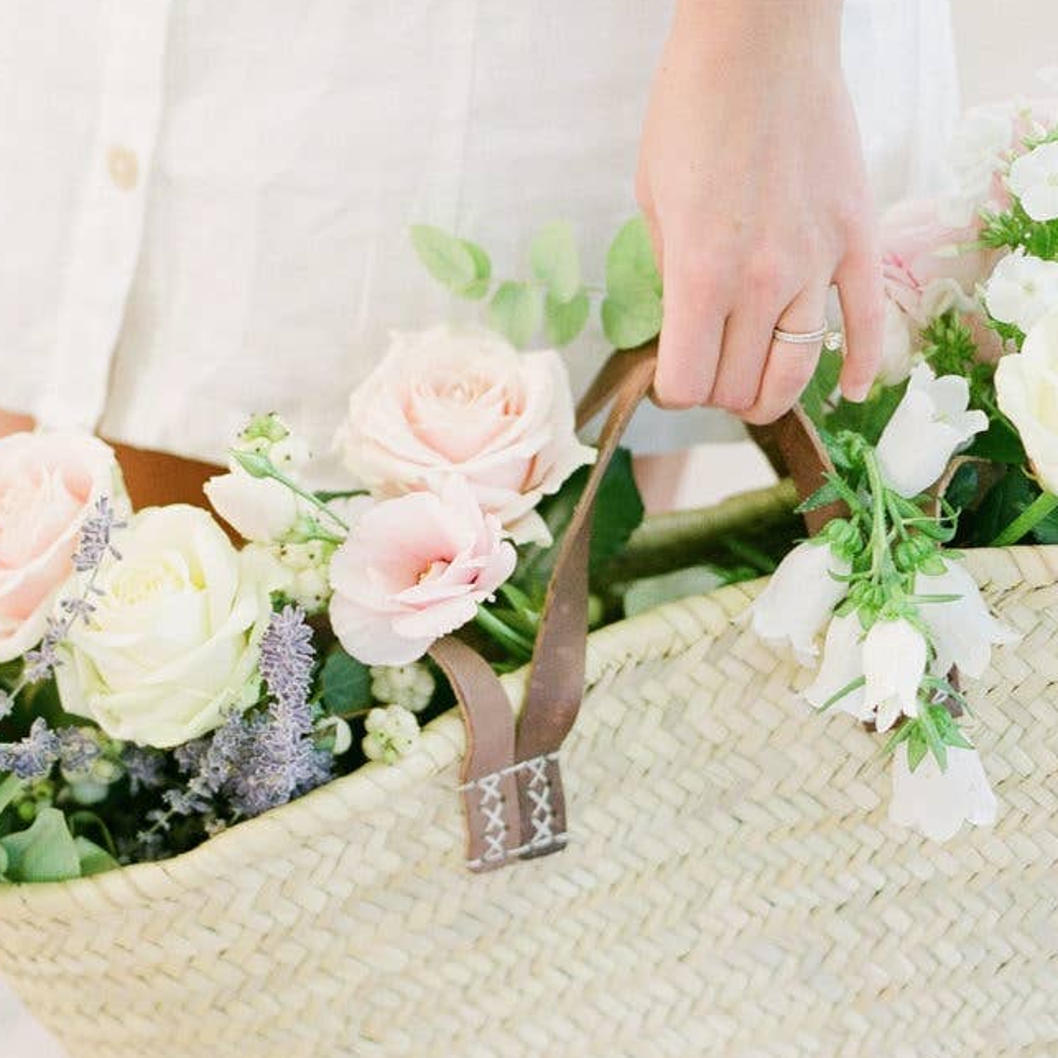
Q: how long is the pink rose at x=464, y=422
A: 7.1cm.
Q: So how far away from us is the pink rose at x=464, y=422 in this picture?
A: 109.1cm.
